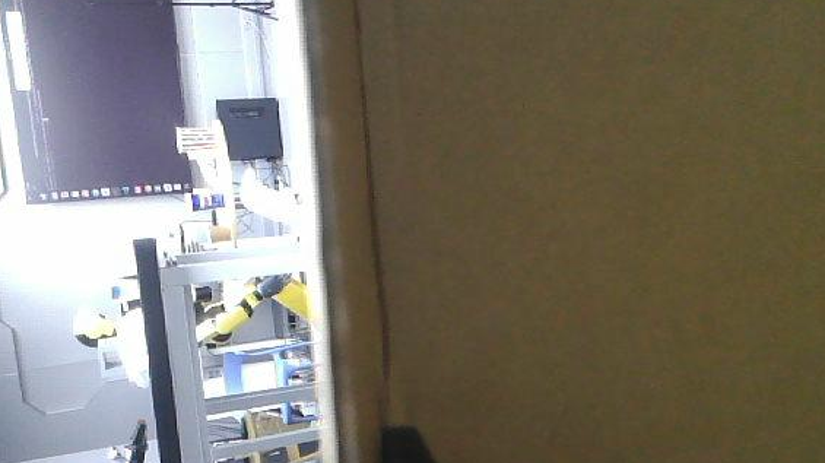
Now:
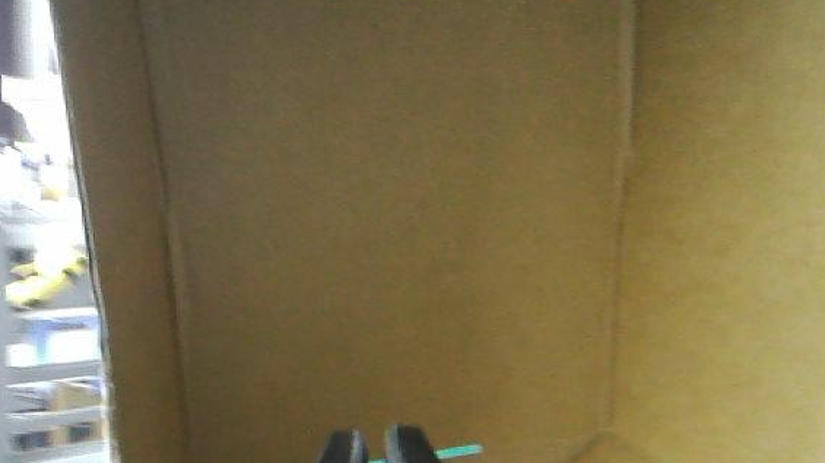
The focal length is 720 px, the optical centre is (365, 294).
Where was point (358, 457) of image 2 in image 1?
on the gripper
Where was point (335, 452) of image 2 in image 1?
on the gripper
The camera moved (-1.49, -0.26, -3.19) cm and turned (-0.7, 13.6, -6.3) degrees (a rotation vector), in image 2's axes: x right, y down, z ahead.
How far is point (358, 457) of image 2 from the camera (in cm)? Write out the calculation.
Match in image 1: it moves with the camera, so can't triangulate
Estimated depth ≈ 10.4 cm
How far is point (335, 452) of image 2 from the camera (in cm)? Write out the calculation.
Match in image 1: it moves with the camera, so can't triangulate
Estimated depth ≈ 10.7 cm
